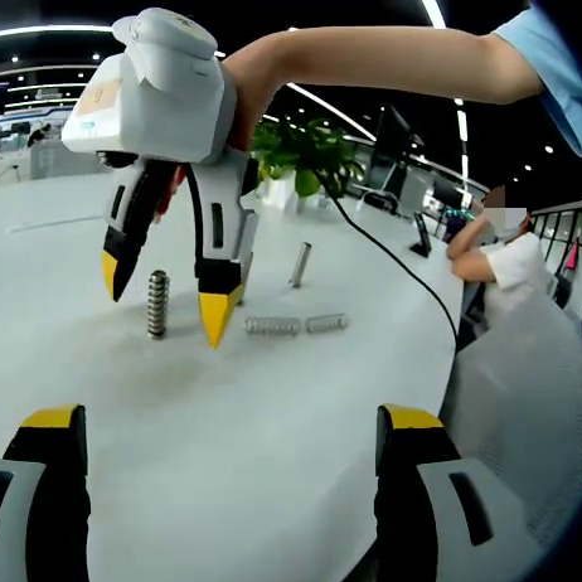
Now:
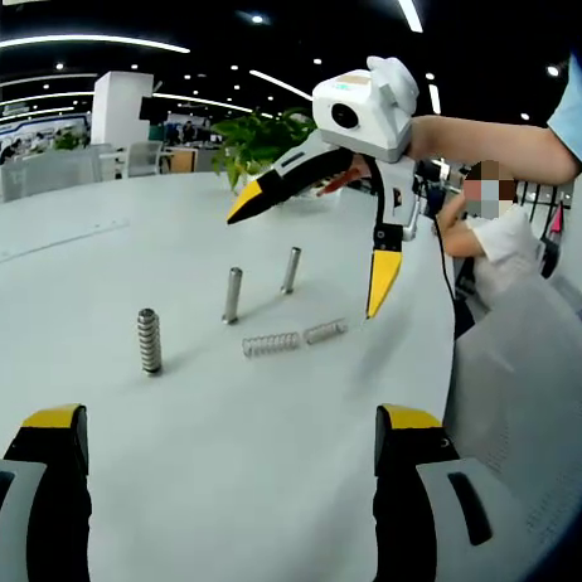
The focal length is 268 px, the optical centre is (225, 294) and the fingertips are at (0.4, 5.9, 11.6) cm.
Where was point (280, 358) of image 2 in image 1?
[280, 341]
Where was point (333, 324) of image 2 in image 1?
[335, 317]
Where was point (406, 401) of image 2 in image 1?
[406, 401]
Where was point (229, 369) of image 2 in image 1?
[230, 343]
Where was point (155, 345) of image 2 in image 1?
[163, 308]
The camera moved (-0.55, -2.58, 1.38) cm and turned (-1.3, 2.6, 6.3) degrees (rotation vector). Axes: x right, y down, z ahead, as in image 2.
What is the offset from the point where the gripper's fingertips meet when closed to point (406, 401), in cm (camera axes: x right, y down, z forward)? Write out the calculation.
In image 1: (406, 401)
Lens distortion: too large to triangulate
Estimated depth: about 18.7 cm
Right of the camera: about 16.3 cm
Down from the camera: about 9.6 cm
Offset = (right, down, depth) - fingertips = (16.3, 9.6, 18.7) - (0.4, 5.9, 11.6) = (15.9, 3.7, 7.1) cm
Between the fingers? no
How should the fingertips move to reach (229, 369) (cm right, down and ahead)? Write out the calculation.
In image 1: (230, 343)
Lens distortion: too large to triangulate
Estimated depth: about 21.5 cm
Right of the camera: about 0.4 cm
Down from the camera: about 6.2 cm
Offset = (right, down, depth) - fingertips = (0.4, 6.2, 21.5) - (0.4, 5.9, 11.6) = (0.0, 0.3, 9.9) cm
Between the fingers? no
